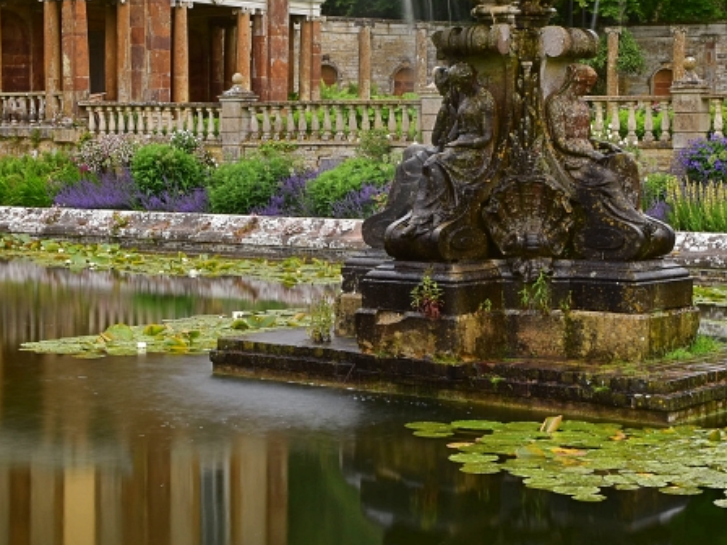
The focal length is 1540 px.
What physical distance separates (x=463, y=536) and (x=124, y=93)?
26.6 m

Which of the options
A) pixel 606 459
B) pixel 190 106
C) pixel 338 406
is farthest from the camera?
pixel 190 106

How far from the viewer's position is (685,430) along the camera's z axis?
8.27 metres

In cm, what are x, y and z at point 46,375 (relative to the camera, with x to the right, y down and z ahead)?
(-211, 68, 1036)

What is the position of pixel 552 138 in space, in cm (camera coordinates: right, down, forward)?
(126, -89, 1019)

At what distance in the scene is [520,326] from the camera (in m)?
9.91

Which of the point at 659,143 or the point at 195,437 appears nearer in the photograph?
the point at 195,437

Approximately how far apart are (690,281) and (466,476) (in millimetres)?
3336

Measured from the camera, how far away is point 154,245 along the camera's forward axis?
22.4 metres

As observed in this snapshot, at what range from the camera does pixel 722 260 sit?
56.1ft

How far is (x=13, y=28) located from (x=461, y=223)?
25.5 m

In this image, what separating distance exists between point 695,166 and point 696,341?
12.2 m

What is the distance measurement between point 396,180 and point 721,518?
15.1 feet

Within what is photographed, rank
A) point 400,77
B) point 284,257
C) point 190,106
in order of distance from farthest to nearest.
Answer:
point 400,77 > point 190,106 > point 284,257

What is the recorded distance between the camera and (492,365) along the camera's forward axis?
932 centimetres

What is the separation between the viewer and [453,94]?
1024cm

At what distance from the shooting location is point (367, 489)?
23.0 ft

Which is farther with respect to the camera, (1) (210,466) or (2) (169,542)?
(1) (210,466)

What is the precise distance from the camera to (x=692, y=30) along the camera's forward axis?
46.2m

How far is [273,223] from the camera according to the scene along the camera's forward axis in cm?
2142

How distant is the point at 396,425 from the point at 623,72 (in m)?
38.5

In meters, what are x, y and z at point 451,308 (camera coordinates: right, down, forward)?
(0.56, 0.23, 9.68)
